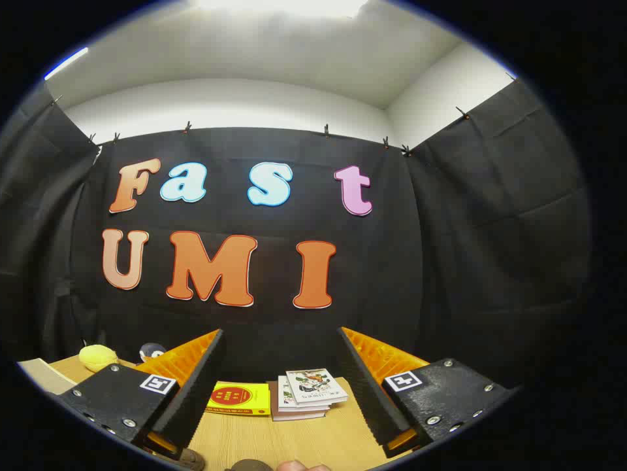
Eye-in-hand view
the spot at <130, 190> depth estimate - 77.0 centimetres.
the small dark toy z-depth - 43.8 centimetres.
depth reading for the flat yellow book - 42.4 centimetres.
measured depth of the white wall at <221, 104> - 125.3 centimetres.
